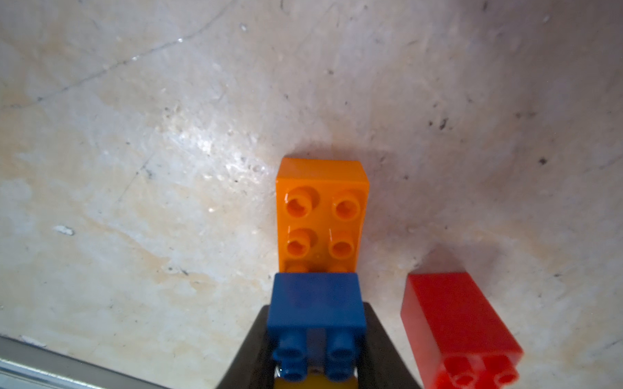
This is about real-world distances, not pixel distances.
Straight-line distance, point column 107, row 330 to point column 520, row 247: 0.237m.
Measured from the camera, the closer of point column 107, row 330 and point column 189, row 236 is point column 189, row 236.
The camera depth at point column 520, row 247 is 0.114m.
Between point column 575, row 357 and point column 47, row 88, the distance is 0.319m.
